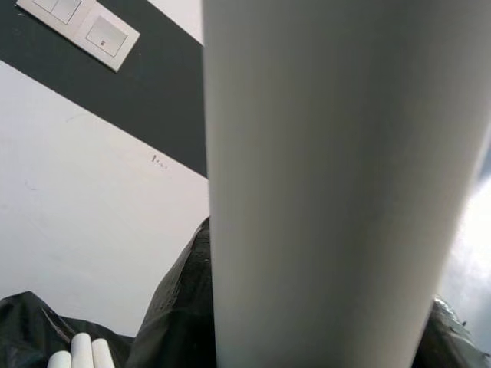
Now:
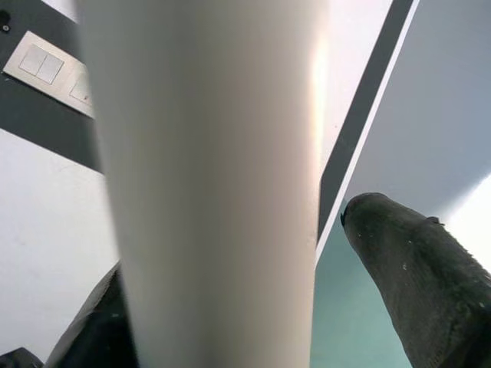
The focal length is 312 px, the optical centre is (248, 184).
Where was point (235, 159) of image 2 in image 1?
[443, 20]
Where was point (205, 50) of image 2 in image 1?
out of view
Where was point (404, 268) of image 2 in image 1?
on the gripper
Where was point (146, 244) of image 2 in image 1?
[285, 136]
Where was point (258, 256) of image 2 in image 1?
[436, 161]
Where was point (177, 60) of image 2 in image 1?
out of view
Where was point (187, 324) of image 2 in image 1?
[321, 244]
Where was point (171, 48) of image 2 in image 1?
out of view
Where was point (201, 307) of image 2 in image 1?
[345, 222]
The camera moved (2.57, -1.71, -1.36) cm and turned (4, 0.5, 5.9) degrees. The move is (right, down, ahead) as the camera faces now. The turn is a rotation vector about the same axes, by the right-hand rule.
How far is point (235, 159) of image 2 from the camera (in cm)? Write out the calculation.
In image 1: (443, 20)
Lens distortion: small
Without the rotation = (443, 20) rotated by (-4, -0.5, -5.9) degrees = (416, 30)
Parallax in x = 416 - 235 = 181 px
Pixels from centre = 416 - 248 = 168 px
Depth = (focal length * move right - pixels from centre * move ahead) / parallax = (312 * 2.57 - 168 * (-1.36)) / 181 = (801.84 - (-228.48)) / 181 = 1030.32 / 181 = 5.7 cm
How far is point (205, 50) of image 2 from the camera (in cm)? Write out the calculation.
In image 1: out of view, so can't triangulate
Depth ≈ 5.2 cm
